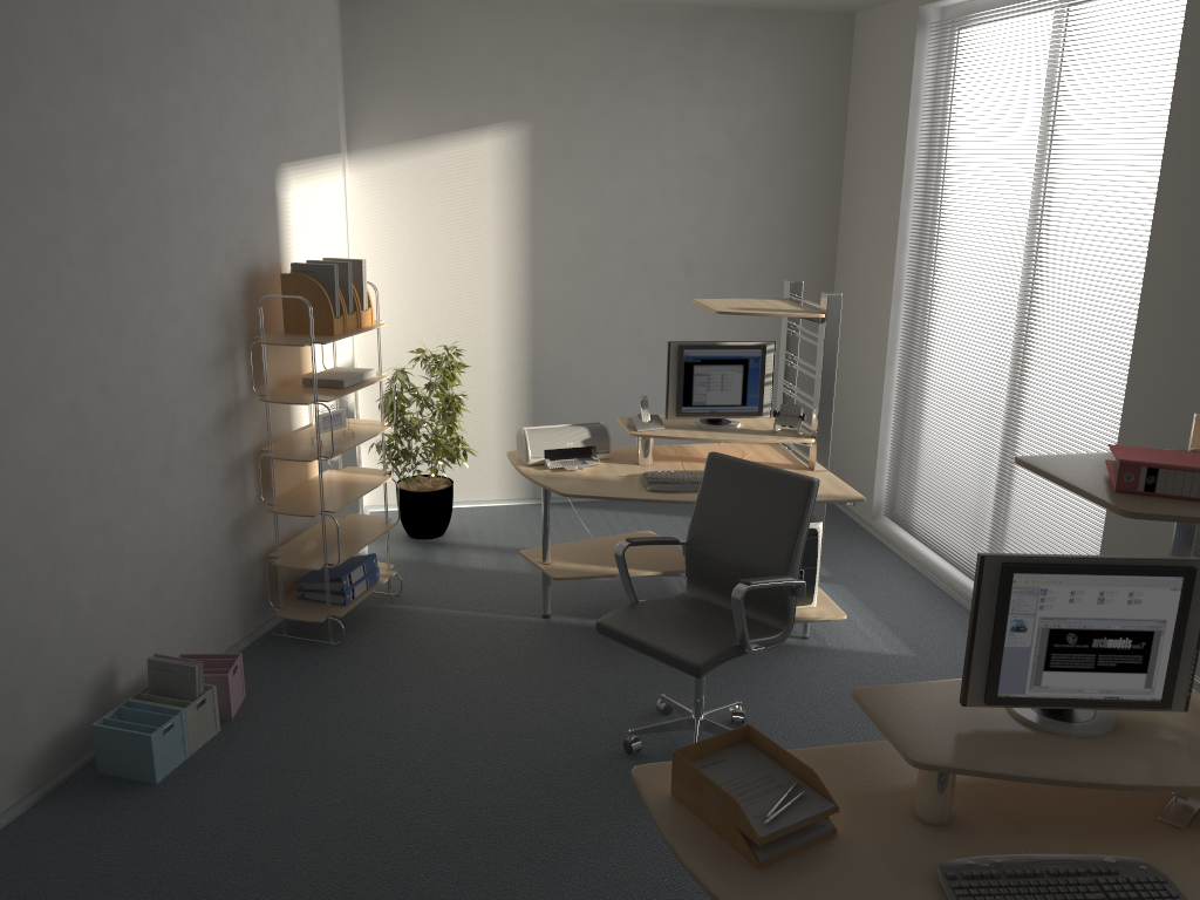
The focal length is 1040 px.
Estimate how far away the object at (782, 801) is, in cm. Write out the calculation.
Opposite edges: (799, 782), (765, 822)
Real size ~ 11.5 cm
Size in the image = sqrt((799 - 765)**2 + (822 - 782)**2) = 52 px
Distance from the camera = focal length * real size / size in the image = 1040 * 11.5 / 52 = 230.0 cm
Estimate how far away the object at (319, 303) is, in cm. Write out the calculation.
Opposite edges: (282, 305), (341, 305)
Real size ~ 26.1 cm
Size in the image = 341 - 282 = 59 px
Distance from the camera = focal length * real size / size in the image = 1040 * 26.1 / 59 = 460.1 cm
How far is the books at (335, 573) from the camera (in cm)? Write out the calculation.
Opposite edges: (300, 588), (376, 562)
Real size ~ 38.4 cm
Size in the image = sqrt((376 - 300)**2 + (588 - 562)**2) = 80 px
Distance from the camera = focal length * real size / size in the image = 1040 * 38.4 / 80 = 499.2 cm
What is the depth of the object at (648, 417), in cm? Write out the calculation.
Opposite edges: (628, 426), (664, 427)
Real size ~ 17.5 cm
Size in the image = sqrt((664 - 628)**2 + (427 - 426)**2) = 36 px
Distance from the camera = focal length * real size / size in the image = 1040 * 17.5 / 36 = 505.6 cm
